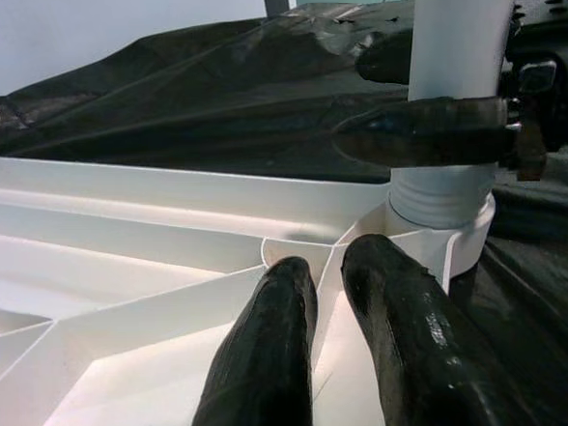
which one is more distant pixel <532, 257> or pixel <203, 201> pixel <203, 201>
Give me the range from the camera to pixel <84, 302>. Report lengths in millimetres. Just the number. 212
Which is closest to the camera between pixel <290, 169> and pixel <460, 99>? pixel <460, 99>
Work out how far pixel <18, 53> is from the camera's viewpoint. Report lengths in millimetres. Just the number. 497
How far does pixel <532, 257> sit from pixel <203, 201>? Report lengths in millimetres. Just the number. 198
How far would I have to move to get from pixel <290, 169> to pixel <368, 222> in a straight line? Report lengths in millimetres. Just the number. 112
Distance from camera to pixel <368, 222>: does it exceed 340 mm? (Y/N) N
